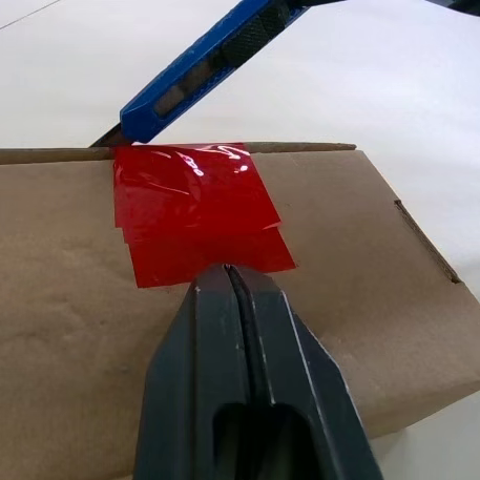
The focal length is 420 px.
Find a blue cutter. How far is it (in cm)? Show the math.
Position in the image: (255, 21)
Opposite edges: (194, 44), (221, 80)
Span in pixels = sqrt((221 - 194)**2 + (80 - 44)**2) = 45 px
Real span ~ 1.2 cm
Depth = focal length * real span / span in pixels = 420 * 1.2 / 45 = 11.2 cm
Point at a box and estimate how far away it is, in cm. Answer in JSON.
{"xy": [30, 333], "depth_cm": 8.9}
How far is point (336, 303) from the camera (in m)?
0.11
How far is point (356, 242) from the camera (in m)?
0.12
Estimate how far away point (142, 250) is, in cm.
10.9
